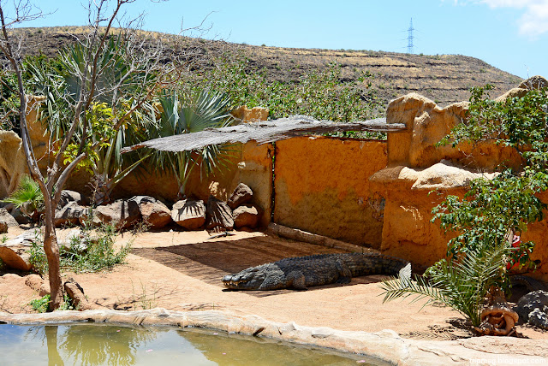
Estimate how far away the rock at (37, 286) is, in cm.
631.1
